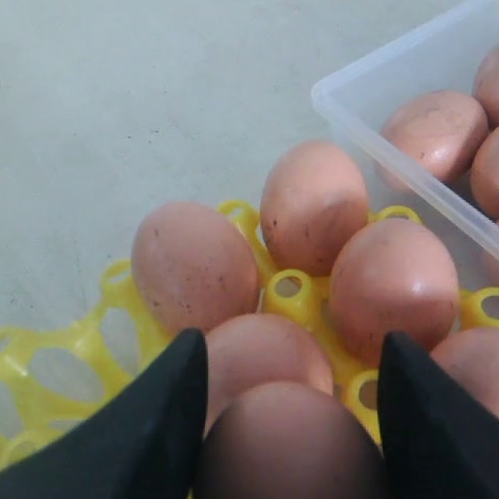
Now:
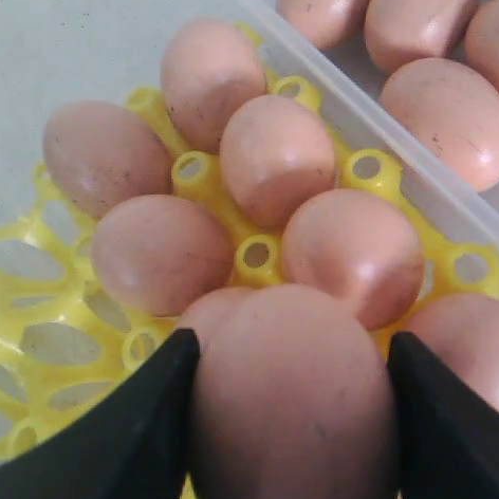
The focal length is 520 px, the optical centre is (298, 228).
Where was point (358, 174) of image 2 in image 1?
[489, 314]
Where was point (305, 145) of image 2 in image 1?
[437, 274]
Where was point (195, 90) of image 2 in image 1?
[305, 206]
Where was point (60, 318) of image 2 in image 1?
hidden
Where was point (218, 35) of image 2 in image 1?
[335, 157]
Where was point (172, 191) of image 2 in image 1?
[261, 311]
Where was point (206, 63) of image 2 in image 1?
[322, 182]
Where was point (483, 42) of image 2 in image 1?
out of view
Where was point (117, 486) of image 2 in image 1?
on the gripper
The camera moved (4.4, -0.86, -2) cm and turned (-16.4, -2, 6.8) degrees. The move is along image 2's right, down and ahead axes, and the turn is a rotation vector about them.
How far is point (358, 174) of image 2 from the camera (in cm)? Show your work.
Same point in image 1: (489, 314)
Lens distortion: small
Without the rotation = (489, 314) rotated by (16.4, 2, -6.8) degrees = (510, 140)
Shift in x = 510 - 358 = 152 px
Pixels from centre = 510 - 298 = 212 px
Depth = (focal length * move right - pixels from centre * move ahead) / shift = (520 * 4.4 - 212 * (-2)) / 152 = (2288 - (-424)) / 152 = 2712 / 152 = 17.8 cm
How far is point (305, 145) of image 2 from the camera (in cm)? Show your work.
Same point in image 1: (437, 274)
Lens distortion: small
Without the rotation = (437, 274) rotated by (16.4, 2, -6.8) degrees = (455, 105)
Shift in x = 455 - 305 = 150 px
Pixels from centre = 455 - 298 = 157 px
Depth = (focal length * move right - pixels from centre * move ahead) / shift = (520 * 4.4 - 157 * (-2)) / 150 = (2288 - (-314)) / 150 = 2602 / 150 = 17.3 cm
